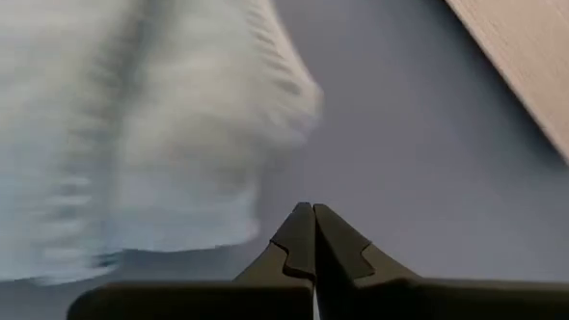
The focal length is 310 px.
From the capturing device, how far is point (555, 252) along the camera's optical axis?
0.769ft

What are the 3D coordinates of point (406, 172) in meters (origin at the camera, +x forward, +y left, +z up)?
(0.226, -0.088, -0.009)

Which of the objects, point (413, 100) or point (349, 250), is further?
point (413, 100)

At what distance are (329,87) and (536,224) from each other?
19.1cm

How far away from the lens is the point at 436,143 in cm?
24.7

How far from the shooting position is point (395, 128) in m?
0.241

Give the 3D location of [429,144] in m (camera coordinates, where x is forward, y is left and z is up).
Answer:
(0.244, -0.113, 0.012)

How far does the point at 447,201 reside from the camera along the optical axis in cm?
22.5

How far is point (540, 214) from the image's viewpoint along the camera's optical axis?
0.809ft

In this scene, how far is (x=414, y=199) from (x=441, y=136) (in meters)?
0.067

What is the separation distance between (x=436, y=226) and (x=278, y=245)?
0.179 metres

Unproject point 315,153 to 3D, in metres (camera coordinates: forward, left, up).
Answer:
(0.212, -0.021, 0.004)

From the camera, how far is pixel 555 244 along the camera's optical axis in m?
0.238

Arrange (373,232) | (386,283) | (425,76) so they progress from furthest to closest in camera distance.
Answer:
1. (425,76)
2. (373,232)
3. (386,283)

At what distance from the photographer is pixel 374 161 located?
22.2 cm

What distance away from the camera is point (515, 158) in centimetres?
26.5

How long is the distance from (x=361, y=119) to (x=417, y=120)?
0.167 feet

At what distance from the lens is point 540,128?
0.954 ft

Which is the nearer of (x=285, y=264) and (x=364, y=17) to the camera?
(x=285, y=264)

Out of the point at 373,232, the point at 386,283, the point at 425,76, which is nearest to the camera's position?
the point at 386,283

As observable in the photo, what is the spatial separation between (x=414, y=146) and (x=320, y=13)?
0.140m

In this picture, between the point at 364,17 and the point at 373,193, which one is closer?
the point at 373,193

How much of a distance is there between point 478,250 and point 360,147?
10.7 centimetres
